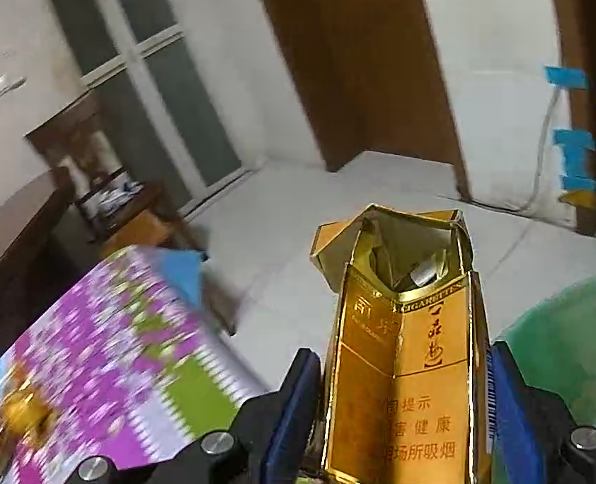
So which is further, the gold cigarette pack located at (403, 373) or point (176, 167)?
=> Point (176, 167).
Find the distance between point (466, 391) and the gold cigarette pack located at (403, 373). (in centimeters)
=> About 2 centimeters.
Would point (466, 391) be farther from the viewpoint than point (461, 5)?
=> No.
